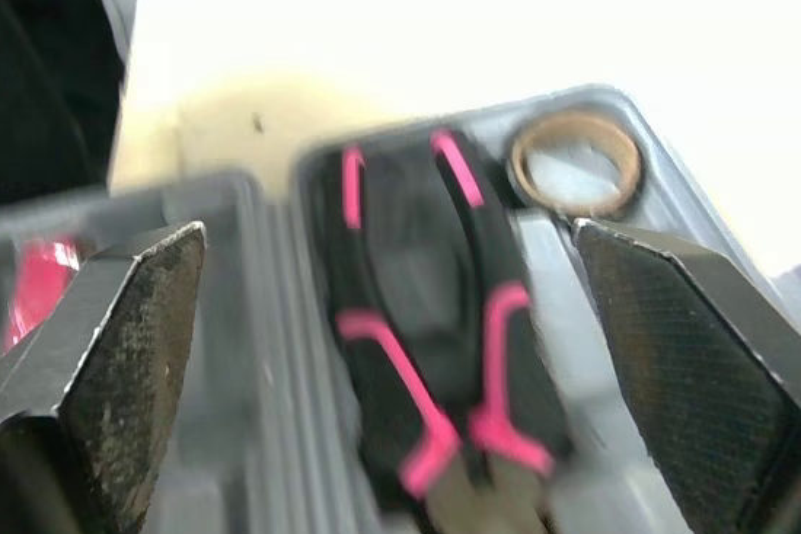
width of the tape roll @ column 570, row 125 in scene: 3.9 centimeters
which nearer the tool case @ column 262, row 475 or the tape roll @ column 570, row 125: The tool case
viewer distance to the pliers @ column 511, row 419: 13.7 centimeters
